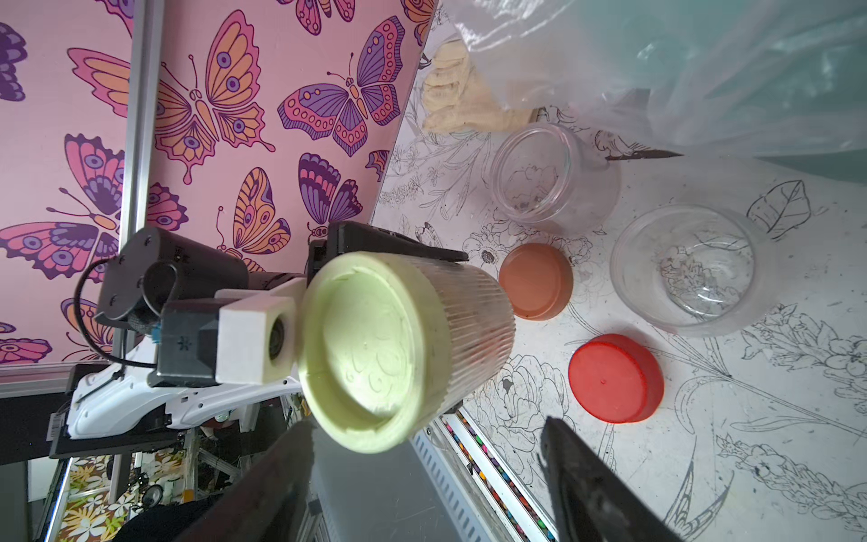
Query: Looking at this photo, is the brown lid near x=534, y=272 or the pale green lid near x=375, y=362 farther from where the picture was taken?
A) the brown lid B) the pale green lid
Result: A) the brown lid
Query: Distance from the emptied jar near x=555, y=183 to the red lid near x=615, y=375?
A) 309mm B) 1128mm C) 591mm D) 162mm
Result: D) 162mm
Query: Report the longest visible dimension of the emptied jar.
A) 505mm B) 255mm C) 129mm
Result: C) 129mm
